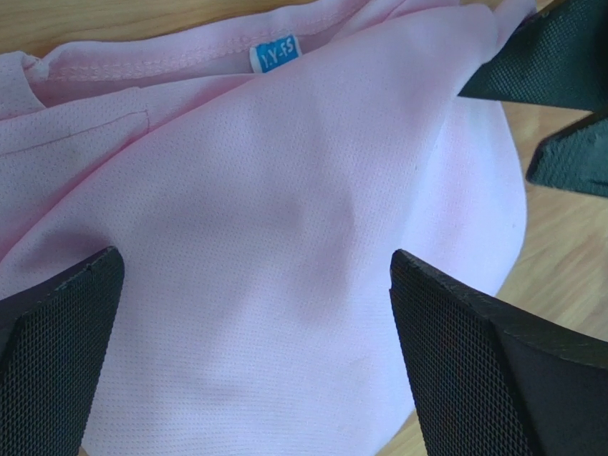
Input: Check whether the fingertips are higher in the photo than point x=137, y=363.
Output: Yes.
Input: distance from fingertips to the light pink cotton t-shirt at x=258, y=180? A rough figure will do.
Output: Estimated at 1 in.
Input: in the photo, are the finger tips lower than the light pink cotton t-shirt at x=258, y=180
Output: Yes.
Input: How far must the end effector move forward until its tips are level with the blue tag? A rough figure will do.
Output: The blue tag is 3 in ahead.
